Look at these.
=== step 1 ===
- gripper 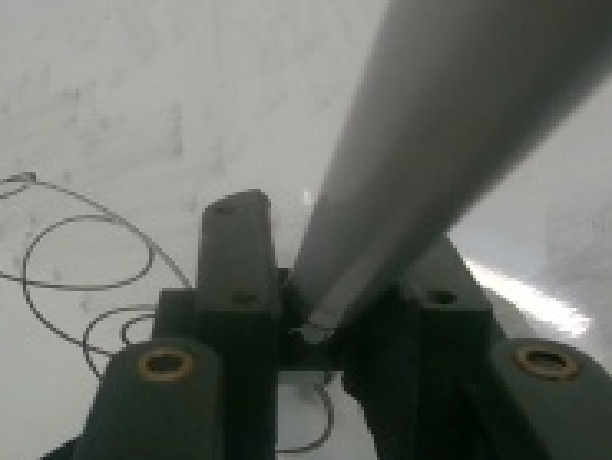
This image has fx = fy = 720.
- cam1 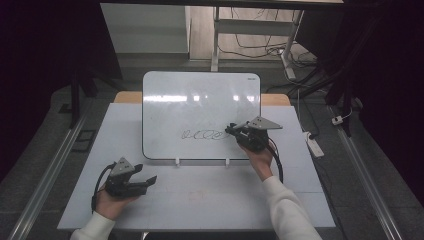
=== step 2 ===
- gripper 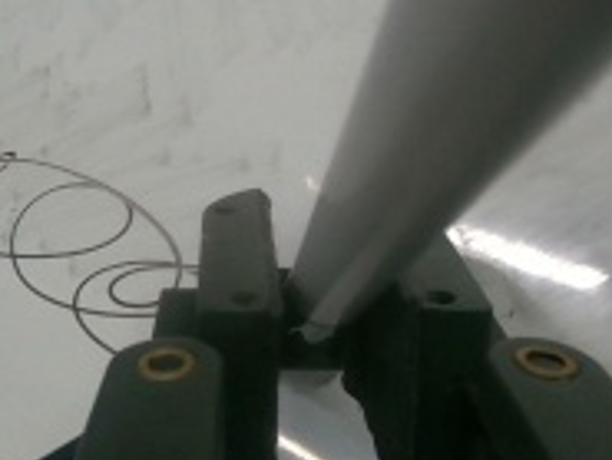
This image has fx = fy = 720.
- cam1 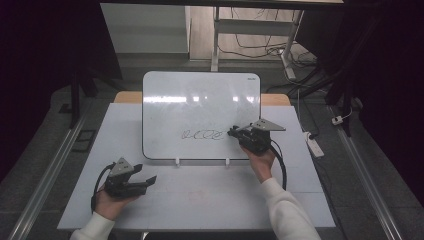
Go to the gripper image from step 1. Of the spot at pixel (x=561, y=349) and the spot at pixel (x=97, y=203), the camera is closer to the spot at pixel (x=561, y=349).
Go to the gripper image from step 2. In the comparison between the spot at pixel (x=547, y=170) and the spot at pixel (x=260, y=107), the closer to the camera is the spot at pixel (x=547, y=170).
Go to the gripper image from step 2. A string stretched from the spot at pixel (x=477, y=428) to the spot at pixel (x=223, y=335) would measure 28 mm.
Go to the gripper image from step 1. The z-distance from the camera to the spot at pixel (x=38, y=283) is 167 mm.
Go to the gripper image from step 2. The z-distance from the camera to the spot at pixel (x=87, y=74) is 175 mm.
